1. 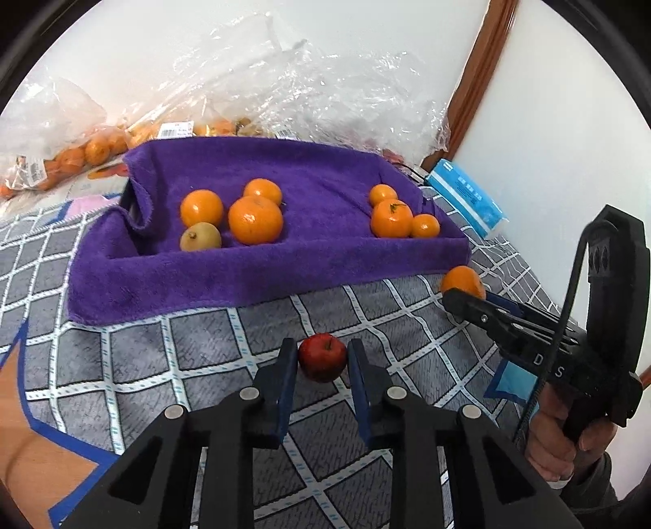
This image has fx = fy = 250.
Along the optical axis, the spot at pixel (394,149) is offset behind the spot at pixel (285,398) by 0.356 m.
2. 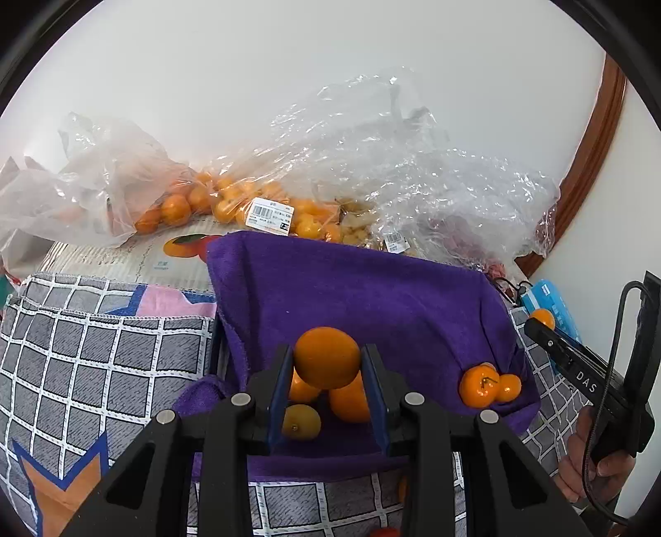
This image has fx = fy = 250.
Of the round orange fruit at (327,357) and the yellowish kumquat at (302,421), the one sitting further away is the yellowish kumquat.
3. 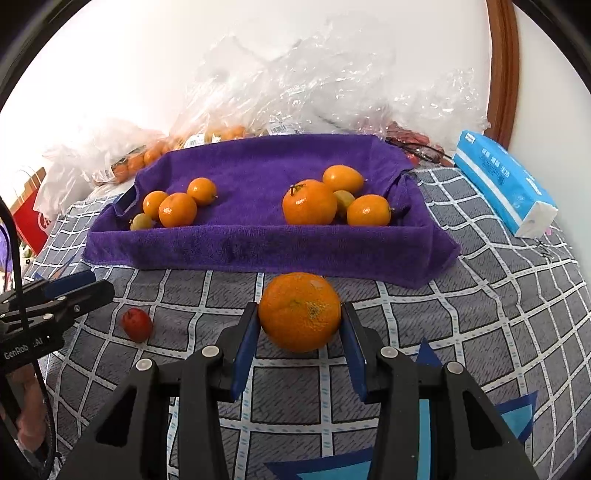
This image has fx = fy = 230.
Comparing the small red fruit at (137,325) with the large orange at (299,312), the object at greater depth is the small red fruit.
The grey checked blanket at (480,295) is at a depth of 0.125 m.
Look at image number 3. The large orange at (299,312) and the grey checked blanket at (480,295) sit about 0.133 m from each other.
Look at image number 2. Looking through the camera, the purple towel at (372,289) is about 0.278 m away.
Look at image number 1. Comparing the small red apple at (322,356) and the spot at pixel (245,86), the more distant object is the spot at pixel (245,86).
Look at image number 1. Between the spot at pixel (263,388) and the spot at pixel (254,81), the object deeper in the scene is the spot at pixel (254,81).
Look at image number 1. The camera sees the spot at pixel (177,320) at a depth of 0.126 m.
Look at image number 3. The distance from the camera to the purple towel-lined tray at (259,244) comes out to 0.151 m.
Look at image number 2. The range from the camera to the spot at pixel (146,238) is 0.242 m.
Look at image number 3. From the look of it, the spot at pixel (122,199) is 0.220 m from the camera.
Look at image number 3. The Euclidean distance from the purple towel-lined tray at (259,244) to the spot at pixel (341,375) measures 0.097 m.
